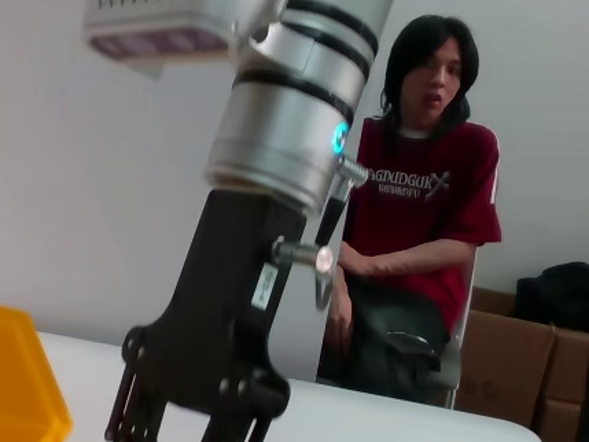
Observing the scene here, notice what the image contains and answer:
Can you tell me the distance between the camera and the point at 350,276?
7.004ft

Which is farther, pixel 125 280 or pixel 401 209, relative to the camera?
pixel 401 209

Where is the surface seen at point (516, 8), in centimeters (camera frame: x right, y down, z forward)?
(71.1, -68.1, 279.6)

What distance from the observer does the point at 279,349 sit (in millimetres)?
795

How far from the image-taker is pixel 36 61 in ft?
2.45

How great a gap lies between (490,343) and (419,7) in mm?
1108

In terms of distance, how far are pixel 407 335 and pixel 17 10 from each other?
4.540 ft

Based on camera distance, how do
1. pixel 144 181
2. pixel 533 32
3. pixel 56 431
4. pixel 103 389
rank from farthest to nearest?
pixel 533 32 → pixel 144 181 → pixel 103 389 → pixel 56 431

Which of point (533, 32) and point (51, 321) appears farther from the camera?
point (533, 32)

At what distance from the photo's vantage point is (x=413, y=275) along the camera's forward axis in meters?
2.12

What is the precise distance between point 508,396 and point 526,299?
35.4 centimetres

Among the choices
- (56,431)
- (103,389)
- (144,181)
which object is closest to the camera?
(56,431)

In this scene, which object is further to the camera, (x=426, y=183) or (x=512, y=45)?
(x=512, y=45)

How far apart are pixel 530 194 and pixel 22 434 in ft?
8.71

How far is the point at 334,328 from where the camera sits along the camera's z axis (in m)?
2.02

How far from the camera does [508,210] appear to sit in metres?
2.93

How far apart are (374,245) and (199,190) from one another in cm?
146.1

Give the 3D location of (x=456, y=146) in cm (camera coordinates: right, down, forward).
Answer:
(39.3, -18.2, 208.4)

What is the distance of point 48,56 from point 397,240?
151.5 cm

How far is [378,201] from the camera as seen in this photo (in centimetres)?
217.0

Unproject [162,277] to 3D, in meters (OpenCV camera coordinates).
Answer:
(-0.124, 0.054, 0.781)

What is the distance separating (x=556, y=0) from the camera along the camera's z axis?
2.79m

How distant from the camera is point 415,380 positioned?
76.50 inches
